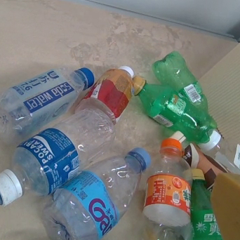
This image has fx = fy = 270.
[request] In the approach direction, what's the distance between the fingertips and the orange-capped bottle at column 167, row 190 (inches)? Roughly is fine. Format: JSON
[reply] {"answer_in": 7}
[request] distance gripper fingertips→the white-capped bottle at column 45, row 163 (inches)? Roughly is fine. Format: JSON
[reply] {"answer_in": 8}
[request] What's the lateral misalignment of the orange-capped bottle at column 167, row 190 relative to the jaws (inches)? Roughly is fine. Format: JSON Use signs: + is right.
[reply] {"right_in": 4}
